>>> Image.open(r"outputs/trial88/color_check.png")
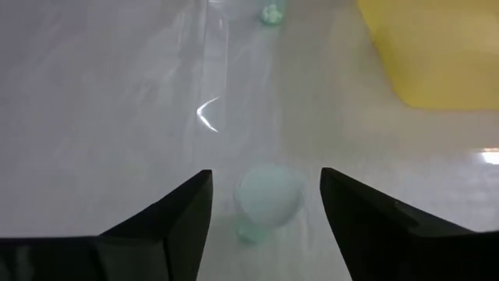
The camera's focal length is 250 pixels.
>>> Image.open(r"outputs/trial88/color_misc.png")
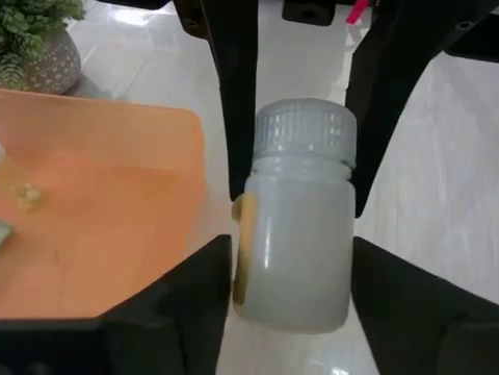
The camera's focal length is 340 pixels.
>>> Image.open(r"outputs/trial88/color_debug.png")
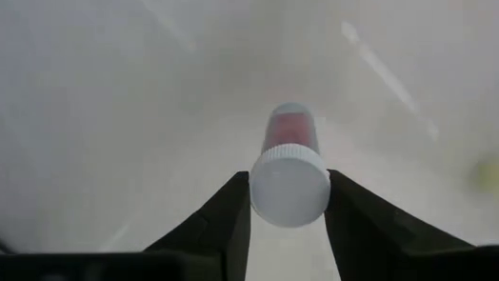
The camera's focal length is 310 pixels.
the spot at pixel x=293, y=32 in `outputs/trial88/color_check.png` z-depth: 24.1 centimetres.
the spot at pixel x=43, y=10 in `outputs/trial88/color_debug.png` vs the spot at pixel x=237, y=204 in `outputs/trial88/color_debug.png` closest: The spot at pixel x=237, y=204 in `outputs/trial88/color_debug.png`.
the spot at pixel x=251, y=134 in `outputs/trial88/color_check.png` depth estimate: 18.2 centimetres.
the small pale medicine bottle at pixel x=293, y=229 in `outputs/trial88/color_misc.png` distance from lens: 8.9 centimetres.
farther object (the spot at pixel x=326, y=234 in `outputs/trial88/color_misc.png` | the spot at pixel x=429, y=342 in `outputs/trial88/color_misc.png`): The spot at pixel x=326, y=234 in `outputs/trial88/color_misc.png`.
